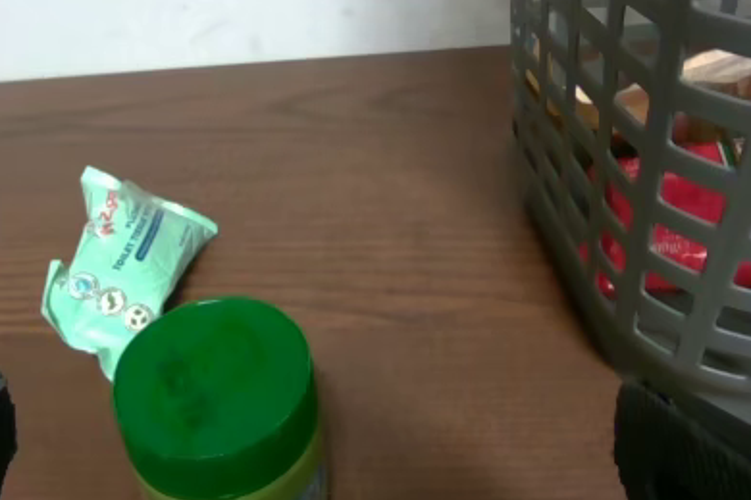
Compared with the green-lidded jar, does the mint-green sachet at (x=145, y=235) need the focus ring turned more toward minimum focus? no
Suppose a sound pulse were emitted from the camera. Which would it hit sooner, the green-lidded jar or the mint-green sachet at (x=145, y=235)? the green-lidded jar
Would the left arm have the shorter reach to the mint-green sachet at (x=145, y=235), if arms stood at the photo's left and right edges? yes
